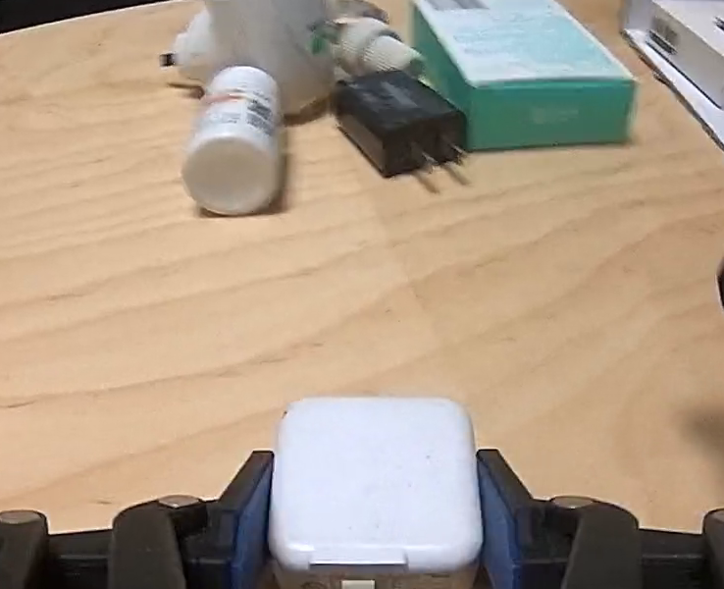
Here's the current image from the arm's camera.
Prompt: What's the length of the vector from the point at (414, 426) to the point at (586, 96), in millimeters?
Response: My estimate is 177 mm.

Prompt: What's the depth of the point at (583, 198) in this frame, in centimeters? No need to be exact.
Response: 26 cm from the camera.

